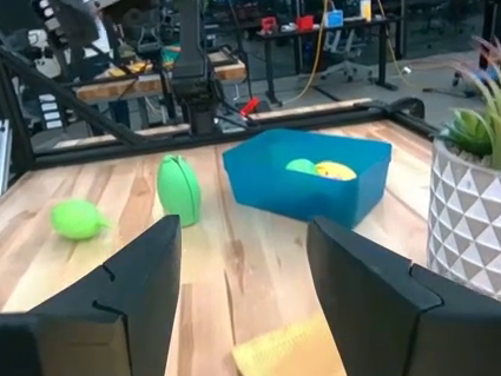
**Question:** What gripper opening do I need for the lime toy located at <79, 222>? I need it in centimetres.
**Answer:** 6.4

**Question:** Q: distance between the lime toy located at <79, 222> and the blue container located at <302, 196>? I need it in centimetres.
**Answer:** 26.7

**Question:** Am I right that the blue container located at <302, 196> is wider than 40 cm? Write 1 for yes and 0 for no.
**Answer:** 0

